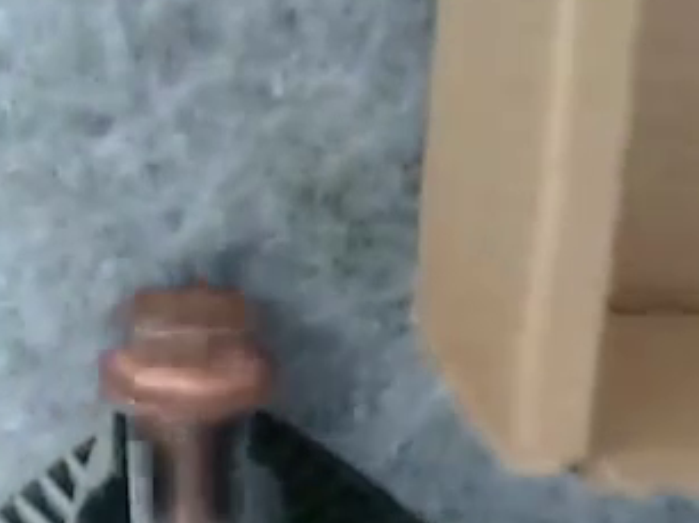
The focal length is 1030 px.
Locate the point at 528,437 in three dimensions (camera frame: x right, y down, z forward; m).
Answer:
(0.013, 0.012, 0.073)

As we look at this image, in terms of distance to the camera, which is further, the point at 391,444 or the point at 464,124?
the point at 391,444

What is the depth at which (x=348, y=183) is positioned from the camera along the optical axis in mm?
109

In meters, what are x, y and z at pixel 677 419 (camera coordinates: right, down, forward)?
(0.026, 0.013, 0.086)

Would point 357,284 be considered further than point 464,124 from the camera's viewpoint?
Yes

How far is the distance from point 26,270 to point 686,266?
0.230 feet

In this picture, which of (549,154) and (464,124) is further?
(464,124)

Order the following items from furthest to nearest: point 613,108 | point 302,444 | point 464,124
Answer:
1. point 302,444
2. point 464,124
3. point 613,108

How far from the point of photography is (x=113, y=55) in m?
0.102

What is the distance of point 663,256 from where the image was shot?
0.114 meters

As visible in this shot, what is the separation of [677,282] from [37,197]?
68mm

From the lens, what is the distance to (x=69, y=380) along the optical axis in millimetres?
110

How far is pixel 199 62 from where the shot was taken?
0.340 feet

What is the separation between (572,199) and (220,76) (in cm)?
4.7

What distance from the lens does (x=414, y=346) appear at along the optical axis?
11.4 centimetres

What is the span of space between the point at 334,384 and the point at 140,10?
45 mm

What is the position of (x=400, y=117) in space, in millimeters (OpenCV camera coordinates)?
(5, -15, 108)

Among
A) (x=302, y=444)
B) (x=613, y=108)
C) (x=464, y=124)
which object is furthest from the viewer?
(x=302, y=444)

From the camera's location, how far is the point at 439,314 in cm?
9.7

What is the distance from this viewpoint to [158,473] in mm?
106

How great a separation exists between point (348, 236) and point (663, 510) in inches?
1.99

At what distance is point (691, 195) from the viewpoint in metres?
0.113
